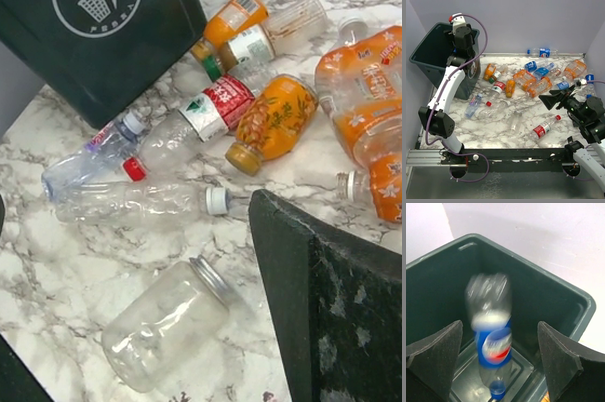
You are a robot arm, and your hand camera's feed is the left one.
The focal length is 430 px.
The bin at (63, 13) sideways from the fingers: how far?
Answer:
9.1 centimeters left to line up with the bin at (63, 13).
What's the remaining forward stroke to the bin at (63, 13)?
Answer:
That'd be 40.0 centimeters.
